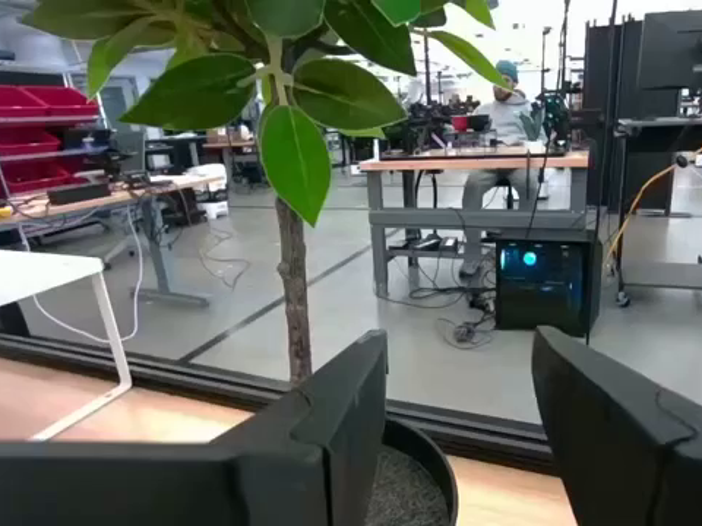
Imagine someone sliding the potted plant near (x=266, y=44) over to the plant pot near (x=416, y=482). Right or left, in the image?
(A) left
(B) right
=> (B) right
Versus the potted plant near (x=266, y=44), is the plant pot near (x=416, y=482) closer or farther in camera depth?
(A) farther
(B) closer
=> (A) farther
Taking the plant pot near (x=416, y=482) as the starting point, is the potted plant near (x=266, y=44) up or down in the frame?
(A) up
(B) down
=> (A) up
